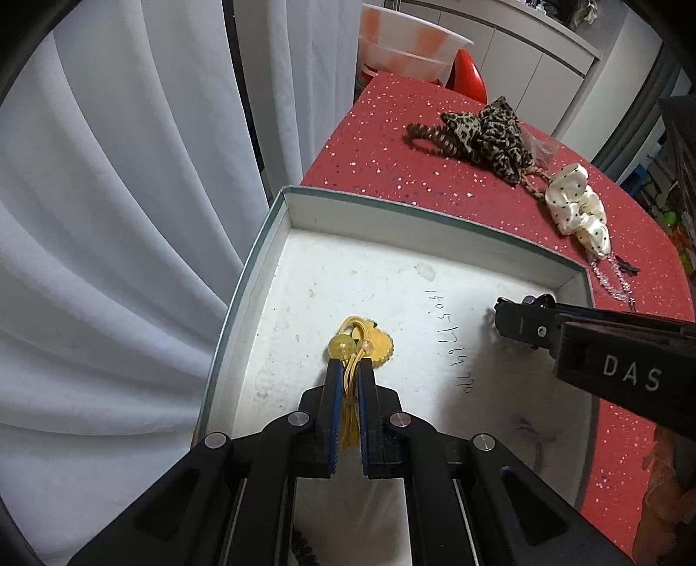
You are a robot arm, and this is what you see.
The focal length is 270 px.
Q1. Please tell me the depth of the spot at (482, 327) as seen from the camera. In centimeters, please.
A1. around 14.6 centimeters

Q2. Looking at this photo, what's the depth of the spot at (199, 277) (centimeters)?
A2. around 33.4 centimeters

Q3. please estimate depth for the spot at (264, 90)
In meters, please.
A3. around 0.344 meters

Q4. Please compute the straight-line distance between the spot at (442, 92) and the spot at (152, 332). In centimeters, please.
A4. around 48.2 centimeters

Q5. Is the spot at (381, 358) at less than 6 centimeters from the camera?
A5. no

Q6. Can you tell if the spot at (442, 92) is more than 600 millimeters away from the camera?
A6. no

